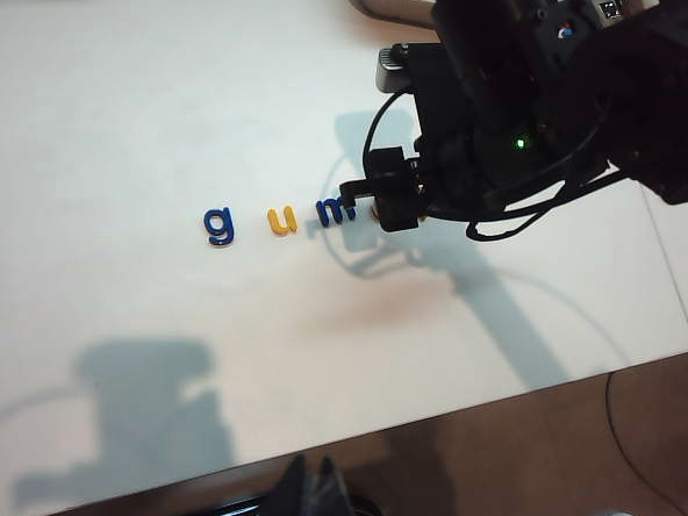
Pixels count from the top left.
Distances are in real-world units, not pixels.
<question>From point [615, 436], how far is point [599, 443]? No need to be exact.</question>
<answer>Around 2 inches, point to point.</answer>
<question>What's the spatial distance between point [230, 135] and point [271, 2]? No need to be exact.</question>
<answer>That's roughly 6 inches.</answer>
<question>Work out how far point [271, 2] is from the camera's viewpoint. No need to be exact.</question>
<answer>Around 21 inches.</answer>
<question>What's the camera's distance to point [575, 214]? No need to be exact.</question>
<answer>22 inches.</answer>
